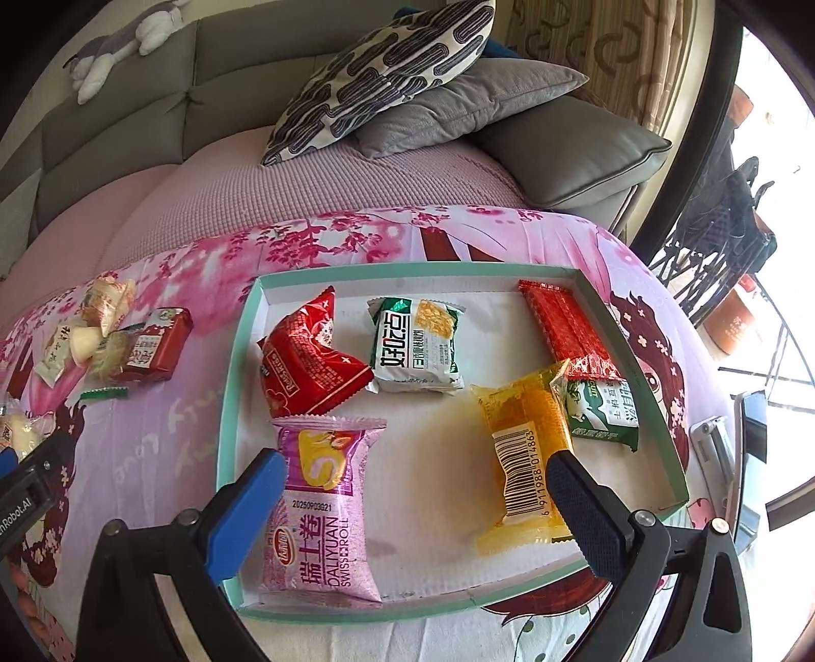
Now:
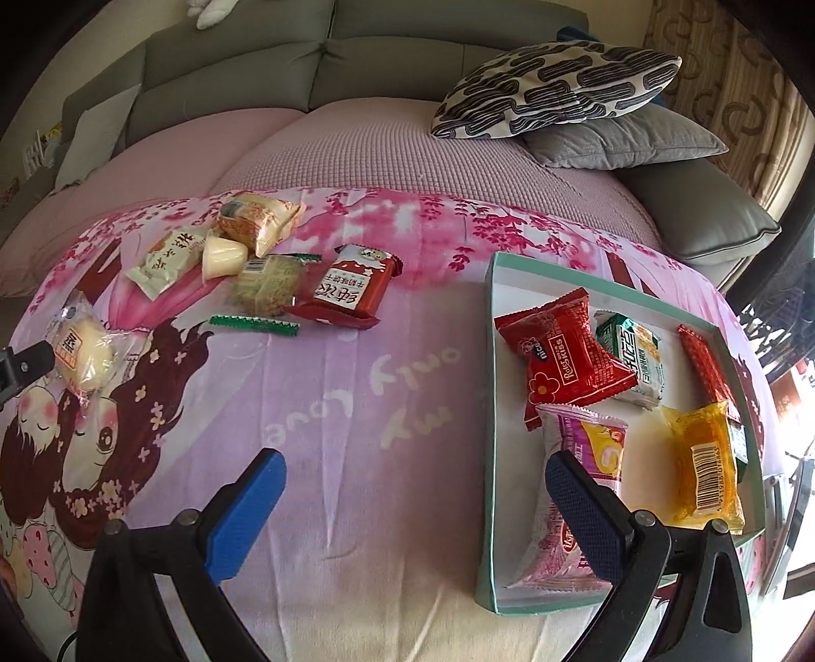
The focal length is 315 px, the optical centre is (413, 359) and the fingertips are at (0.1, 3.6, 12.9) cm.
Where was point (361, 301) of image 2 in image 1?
[153, 359]
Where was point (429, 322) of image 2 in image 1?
[212, 360]
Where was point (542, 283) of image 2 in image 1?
[309, 291]
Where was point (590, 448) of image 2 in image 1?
[298, 460]
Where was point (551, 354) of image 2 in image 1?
[272, 369]
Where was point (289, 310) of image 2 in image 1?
[118, 378]
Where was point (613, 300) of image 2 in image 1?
[409, 280]
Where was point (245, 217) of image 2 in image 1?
[93, 306]
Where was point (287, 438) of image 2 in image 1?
[125, 477]
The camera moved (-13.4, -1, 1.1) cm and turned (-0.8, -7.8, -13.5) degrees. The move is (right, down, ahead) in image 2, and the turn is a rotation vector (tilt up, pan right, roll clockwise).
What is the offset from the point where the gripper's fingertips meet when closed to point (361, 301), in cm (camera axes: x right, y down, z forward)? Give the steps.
Same point in image 1: (153, 359)
Lens distortion: too large to triangulate
Depth ≈ 19.1 cm
Right of the camera = (x − centre x) × depth / focal length = (361 − 413) × 19.1 / 315 = -3.2 cm
Down from the camera = (y − centre y) × depth / focal length = (301 − 359) × 19.1 / 315 = -3.5 cm
Offset = (right, down, depth) − fingertips = (-3.2, -3.5, 19.1) − (0.1, 3.6, 12.9) = (-3.3, -7.1, 6.2) cm
Would closing now pinch that exact spot? no
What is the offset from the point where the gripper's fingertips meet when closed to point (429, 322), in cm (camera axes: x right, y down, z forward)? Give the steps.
Same point in image 1: (212, 360)
Lens distortion: too large to triangulate
Depth ≈ 21.8 cm
Right of the camera = (x − centre x) × depth / focal length = (429 − 413) × 21.8 / 315 = 1.1 cm
Down from the camera = (y − centre y) × depth / focal length = (322 − 359) × 21.8 / 315 = -2.6 cm
Offset = (right, down, depth) − fingertips = (1.1, -2.6, 21.8) − (0.1, 3.6, 12.9) = (1.0, -6.2, 8.9) cm
Would closing now pinch that exact spot? no
